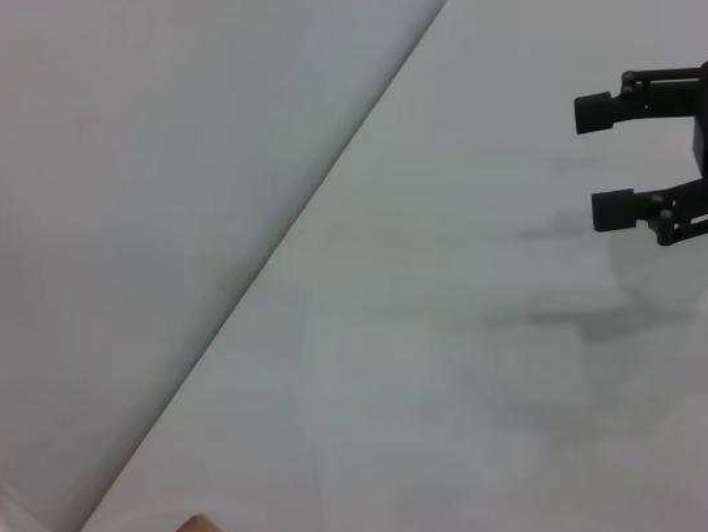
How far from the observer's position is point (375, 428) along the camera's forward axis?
16.31 inches

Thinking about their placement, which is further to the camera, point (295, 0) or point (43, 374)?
point (295, 0)

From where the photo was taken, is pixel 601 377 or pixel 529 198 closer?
pixel 601 377

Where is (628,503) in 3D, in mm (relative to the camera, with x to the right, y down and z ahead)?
(122, 106, 358)

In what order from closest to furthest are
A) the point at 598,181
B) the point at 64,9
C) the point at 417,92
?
the point at 64,9, the point at 598,181, the point at 417,92

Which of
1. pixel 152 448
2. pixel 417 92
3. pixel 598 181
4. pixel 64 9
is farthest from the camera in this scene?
pixel 417 92

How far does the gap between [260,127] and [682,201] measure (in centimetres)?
27.1

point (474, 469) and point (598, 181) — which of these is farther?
point (598, 181)

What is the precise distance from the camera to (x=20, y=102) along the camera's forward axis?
1.153 feet

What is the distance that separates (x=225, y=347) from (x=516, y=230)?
192mm

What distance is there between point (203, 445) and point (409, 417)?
0.113 metres

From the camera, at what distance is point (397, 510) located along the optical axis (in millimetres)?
379

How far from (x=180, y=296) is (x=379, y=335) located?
0.393 ft

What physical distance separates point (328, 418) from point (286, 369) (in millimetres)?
45

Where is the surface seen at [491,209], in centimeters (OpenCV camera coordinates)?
(8.8, -3.6, 51.1)

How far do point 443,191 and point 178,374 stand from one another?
20.9cm

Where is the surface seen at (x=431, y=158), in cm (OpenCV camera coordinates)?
(5.5, -7.5, 56.1)

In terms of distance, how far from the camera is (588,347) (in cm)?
42.1

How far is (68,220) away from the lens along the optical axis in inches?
15.22

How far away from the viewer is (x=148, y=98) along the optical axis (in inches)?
16.48

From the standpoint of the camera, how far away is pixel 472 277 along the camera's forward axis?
18.65 inches

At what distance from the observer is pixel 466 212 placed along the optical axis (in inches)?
20.24

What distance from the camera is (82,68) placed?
37.8 centimetres
